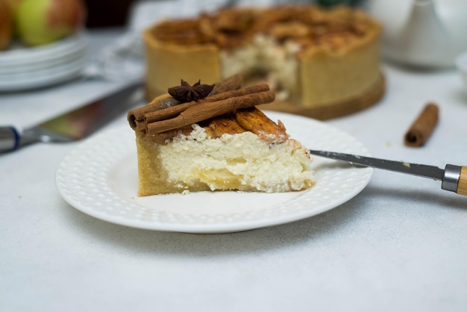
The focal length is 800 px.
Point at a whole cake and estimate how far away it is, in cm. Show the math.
Position in the image: (273, 54)
Endpoints: (145, 45), (378, 61)
Span in pixels = √((378 − 145)² + (61 − 45)²) = 234 px
Actual span ≈ 21.8 cm
Distance = focal length × actual span / span in pixels = 800 × 21.8 / 234 = 74.5 cm
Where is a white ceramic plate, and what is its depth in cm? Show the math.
Position in the image: (204, 210)
Endpoints: (58, 190), (369, 179)
Span in pixels = √((369 − 58)² + (190 − 179)²) = 311 px
Actual span ≈ 20.3 cm
Distance = focal length × actual span / span in pixels = 800 × 20.3 / 311 = 52.2 cm
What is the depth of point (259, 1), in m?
0.92
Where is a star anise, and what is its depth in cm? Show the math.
Position in the image: (190, 91)
Endpoints: (168, 93), (213, 87)
Span in pixels = √((213 − 168)² + (93 − 87)²) = 45 px
Actual span ≈ 3.1 cm
Distance = focal length × actual span / span in pixels = 800 × 3.1 / 45 = 55.1 cm
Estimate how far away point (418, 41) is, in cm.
76.7
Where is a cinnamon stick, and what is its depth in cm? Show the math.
Position in the image: (209, 111)
Endpoints: (146, 130), (273, 93)
Span in pixels = √((273 − 146)² + (130 − 93)²) = 132 px
Actual span ≈ 8.9 cm
Distance = focal length × actual span / span in pixels = 800 × 8.9 / 132 = 53.9 cm
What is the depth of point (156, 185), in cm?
54.0
